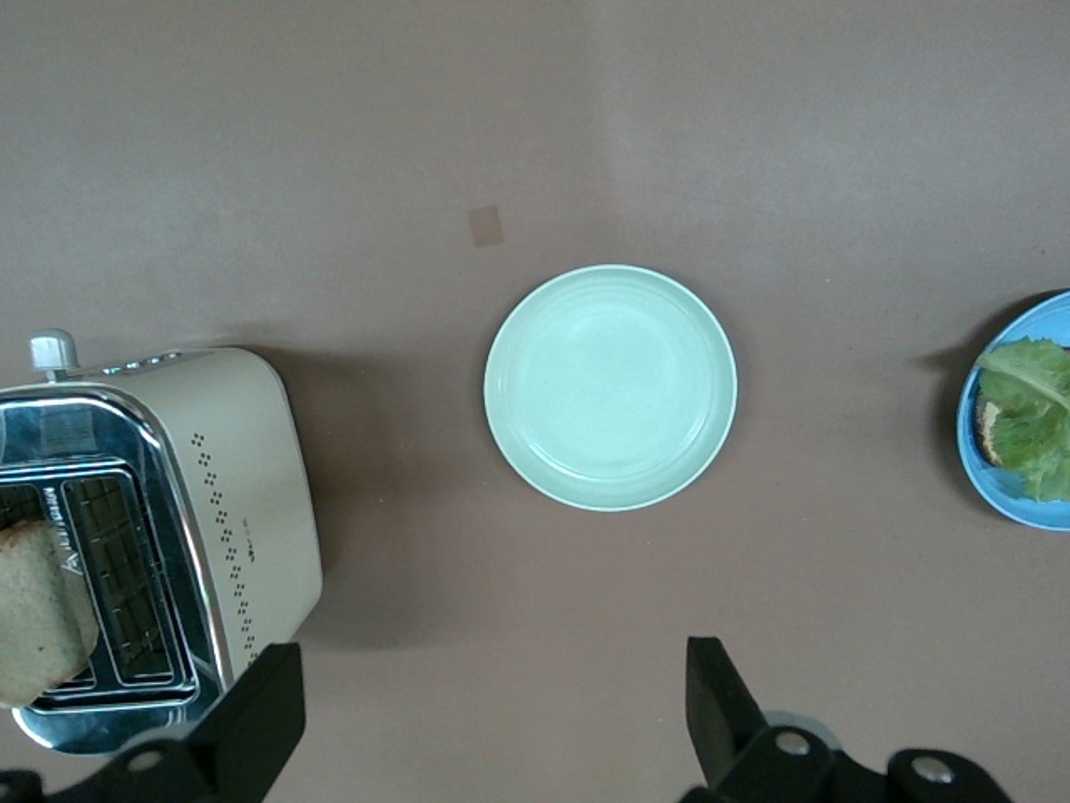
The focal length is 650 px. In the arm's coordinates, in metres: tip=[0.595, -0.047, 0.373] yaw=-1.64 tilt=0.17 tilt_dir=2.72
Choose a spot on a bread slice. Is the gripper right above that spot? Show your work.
Bread slice: pixel (50, 628)
Spot straight below the gripper: (554, 371)
Offset right in the picture ≈ -0.306 m
Offset up in the picture ≈ -0.123 m
Picture right, in the arm's axes = (cos(yaw), sin(yaw)) = (cos(-1.64), sin(-1.64)) = (-0.069, -0.998)
Picture up, in the arm's axes = (-sin(yaw), cos(yaw)) = (0.998, -0.069)
Move = offset right × picture right + offset up × picture up = -0.306 × (-0.069, -0.998) + (-0.123) × (0.998, -0.069) = (-0.102, 0.314) m
New position = tip + move = (0.595, -0.047) + (-0.102, 0.314) = (0.493, 0.267) m
Distance to move = √((-0.102)² + 0.314²) = 0.330 m
Lined up (within 0.02 m)? 0.330 ≥ 0.02, so no
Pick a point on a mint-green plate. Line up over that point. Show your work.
Mint-green plate: pixel (611, 367)
Spot straight below the gripper: (554, 371)
Offset right in the picture ≈ 0.046 m
Offset up in the picture ≈ 0.003 m
Picture right, in the arm's axes = (cos(yaw), sin(yaw)) = (cos(-1.64), sin(-1.64)) = (-0.069, -0.998)
Picture up, in the arm's axes = (-sin(yaw), cos(yaw)) = (0.998, -0.069)
Move = offset right × picture right + offset up × picture up = 0.046 × (-0.069, -0.998) + 0.003 × (0.998, -0.069) = (0.000, -0.046) m
New position = tip + move = (0.595, -0.047) + (0.000, -0.046) = (0.595, -0.093) m
Distance to move = √(0.000² + (-0.046)²) = 0.046 m
Lined up already (within 0.02 m)? 0.046 ≥ 0.02, so no
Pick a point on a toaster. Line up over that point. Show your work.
Toaster: pixel (161, 464)
Spot straight below the gripper: (554, 371)
Offset right in the picture ≈ -0.223 m
Offset up in the picture ≈ -0.019 m
Picture right, in the arm's axes = (cos(yaw), sin(yaw)) = (cos(-1.64), sin(-1.64)) = (-0.069, -0.998)
Picture up, in the arm's axes = (-sin(yaw), cos(yaw)) = (0.998, -0.069)
Move = offset right × picture right + offset up × picture up = -0.223 × (-0.069, -0.998) + (-0.019) × (0.998, -0.069) = (-0.004, 0.224) m
New position = tip + move = (0.595, -0.047) + (-0.004, 0.224) = (0.591, 0.177) m
Distance to move = √((-0.004)² + 0.224²) = 0.224 m
Lined up already (within 0.02 m)? 0.224 ≥ 0.02, so no
